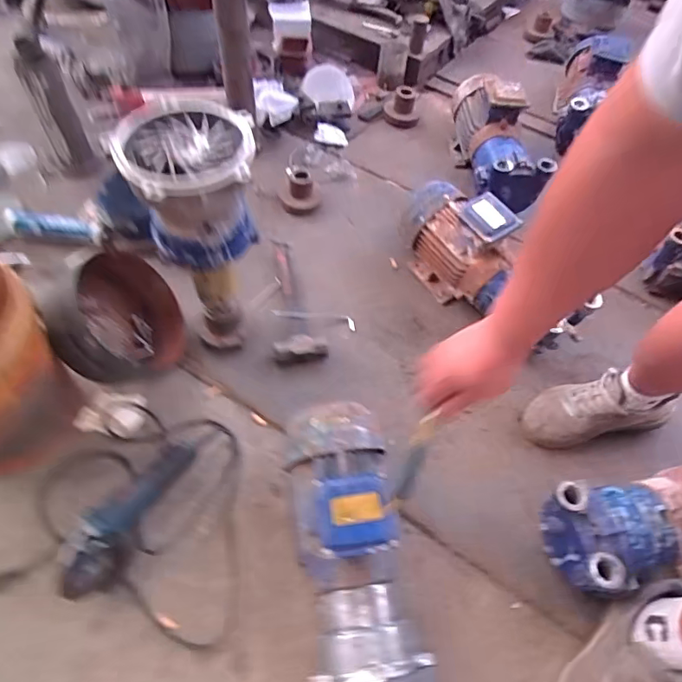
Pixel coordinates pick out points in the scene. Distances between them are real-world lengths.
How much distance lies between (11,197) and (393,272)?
1.11 m

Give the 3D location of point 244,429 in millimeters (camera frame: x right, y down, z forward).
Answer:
(-195, 179, 1007)

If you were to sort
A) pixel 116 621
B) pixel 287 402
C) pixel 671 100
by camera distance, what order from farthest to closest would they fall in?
pixel 287 402 > pixel 116 621 > pixel 671 100

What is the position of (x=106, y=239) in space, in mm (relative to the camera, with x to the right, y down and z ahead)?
(-615, -266, 1306)

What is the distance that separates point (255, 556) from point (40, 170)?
1.21 meters

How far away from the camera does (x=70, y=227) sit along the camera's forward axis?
49.88 inches

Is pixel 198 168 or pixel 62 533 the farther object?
pixel 62 533

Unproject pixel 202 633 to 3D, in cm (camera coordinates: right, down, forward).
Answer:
(-22.4, 47.3, 80.5)

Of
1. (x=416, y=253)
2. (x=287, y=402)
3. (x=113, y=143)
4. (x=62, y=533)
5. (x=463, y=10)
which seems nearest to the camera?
(x=113, y=143)

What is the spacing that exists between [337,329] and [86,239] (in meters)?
0.70

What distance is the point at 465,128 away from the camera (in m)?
1.55

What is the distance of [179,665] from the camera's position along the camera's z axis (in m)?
0.77

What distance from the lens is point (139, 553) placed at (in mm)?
843

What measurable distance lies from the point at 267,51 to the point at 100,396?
5.150 ft

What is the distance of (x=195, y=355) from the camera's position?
3.575 ft

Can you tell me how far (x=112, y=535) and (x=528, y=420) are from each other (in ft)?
2.62

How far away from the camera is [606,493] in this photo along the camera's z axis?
0.83 m

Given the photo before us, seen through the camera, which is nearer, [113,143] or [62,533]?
[113,143]

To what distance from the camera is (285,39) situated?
197.0cm

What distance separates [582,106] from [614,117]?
1.35 m

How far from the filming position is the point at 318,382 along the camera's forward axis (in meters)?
1.07

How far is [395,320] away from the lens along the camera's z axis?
3.900 feet

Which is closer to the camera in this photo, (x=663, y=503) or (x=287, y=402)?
(x=663, y=503)
